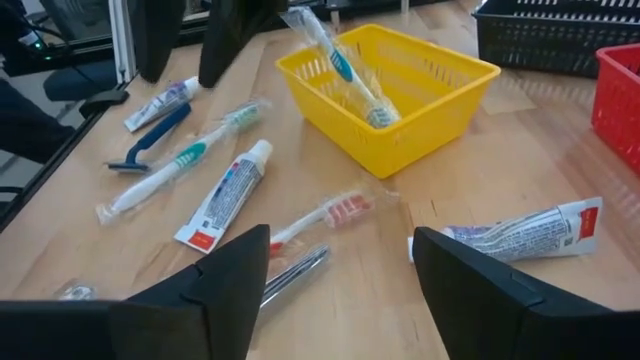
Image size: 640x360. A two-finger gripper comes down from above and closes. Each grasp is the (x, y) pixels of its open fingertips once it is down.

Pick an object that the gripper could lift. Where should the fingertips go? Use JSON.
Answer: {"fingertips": [[508, 216], [539, 278]]}

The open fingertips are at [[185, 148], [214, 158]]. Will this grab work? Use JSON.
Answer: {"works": true}

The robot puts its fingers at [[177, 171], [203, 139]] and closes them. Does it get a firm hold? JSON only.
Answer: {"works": false, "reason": "finger_hits_object"}

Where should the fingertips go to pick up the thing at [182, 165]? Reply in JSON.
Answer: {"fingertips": [[179, 146], [203, 163]]}

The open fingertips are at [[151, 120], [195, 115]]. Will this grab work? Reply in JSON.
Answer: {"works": false, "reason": "off_balance"}

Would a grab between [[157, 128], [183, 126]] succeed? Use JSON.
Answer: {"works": true}

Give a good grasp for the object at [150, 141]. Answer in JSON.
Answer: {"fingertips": [[130, 145], [181, 141]]}

